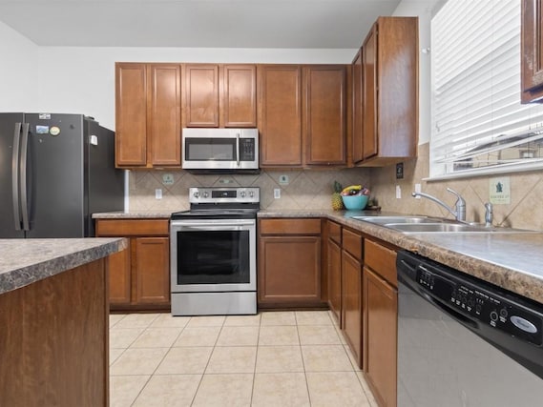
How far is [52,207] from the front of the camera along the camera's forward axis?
2.40 m

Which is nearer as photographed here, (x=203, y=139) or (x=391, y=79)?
(x=391, y=79)

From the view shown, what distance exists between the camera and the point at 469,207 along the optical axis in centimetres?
159

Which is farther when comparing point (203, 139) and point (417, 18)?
point (203, 139)

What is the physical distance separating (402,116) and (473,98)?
1.75ft

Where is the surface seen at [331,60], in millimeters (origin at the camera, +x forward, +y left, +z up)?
(3202, -640, 1526)

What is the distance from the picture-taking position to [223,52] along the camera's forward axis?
318 cm

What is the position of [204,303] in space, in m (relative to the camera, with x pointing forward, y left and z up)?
(2.57, 0.57, -0.85)

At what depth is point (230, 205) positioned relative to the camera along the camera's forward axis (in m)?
3.09

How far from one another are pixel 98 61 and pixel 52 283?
10.6 ft

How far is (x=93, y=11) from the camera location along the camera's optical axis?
257cm

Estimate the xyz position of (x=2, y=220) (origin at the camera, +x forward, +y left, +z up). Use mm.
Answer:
(2377, 2104, -134)

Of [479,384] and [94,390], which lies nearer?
[479,384]

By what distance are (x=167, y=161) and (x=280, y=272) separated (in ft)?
4.81

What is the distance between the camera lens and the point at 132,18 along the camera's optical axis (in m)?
2.66

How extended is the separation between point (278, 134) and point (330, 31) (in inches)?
42.8

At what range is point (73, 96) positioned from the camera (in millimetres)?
3179

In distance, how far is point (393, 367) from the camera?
1.18 m

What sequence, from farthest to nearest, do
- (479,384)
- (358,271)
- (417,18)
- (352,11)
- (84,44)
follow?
1. (84,44)
2. (352,11)
3. (417,18)
4. (358,271)
5. (479,384)

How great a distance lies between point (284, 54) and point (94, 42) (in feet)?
6.37

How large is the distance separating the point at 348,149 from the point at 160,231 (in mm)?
1879

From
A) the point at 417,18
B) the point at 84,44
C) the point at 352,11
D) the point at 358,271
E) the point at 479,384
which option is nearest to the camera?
the point at 479,384

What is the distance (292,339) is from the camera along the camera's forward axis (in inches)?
83.4
